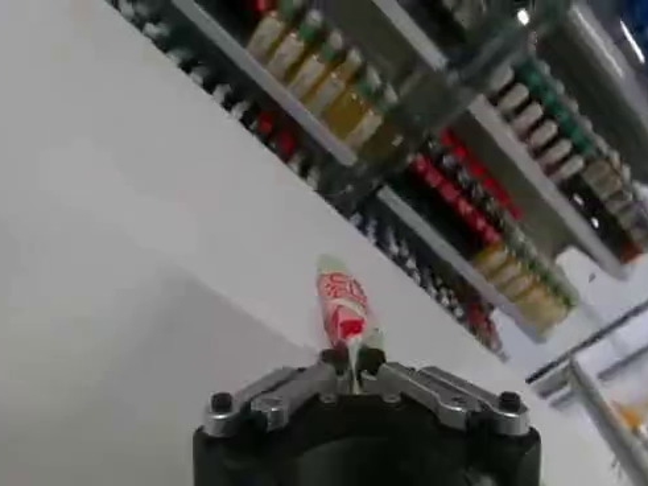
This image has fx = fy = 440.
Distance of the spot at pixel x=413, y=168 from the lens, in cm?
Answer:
132.8 centimeters
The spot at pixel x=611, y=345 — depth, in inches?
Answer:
95.6 inches
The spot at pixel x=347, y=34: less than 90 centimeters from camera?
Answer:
no
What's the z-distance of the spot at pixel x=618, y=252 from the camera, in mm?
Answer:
1508 millimeters
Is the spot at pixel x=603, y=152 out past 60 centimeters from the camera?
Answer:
yes
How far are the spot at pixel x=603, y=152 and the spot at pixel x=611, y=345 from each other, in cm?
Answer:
157.8 centimeters
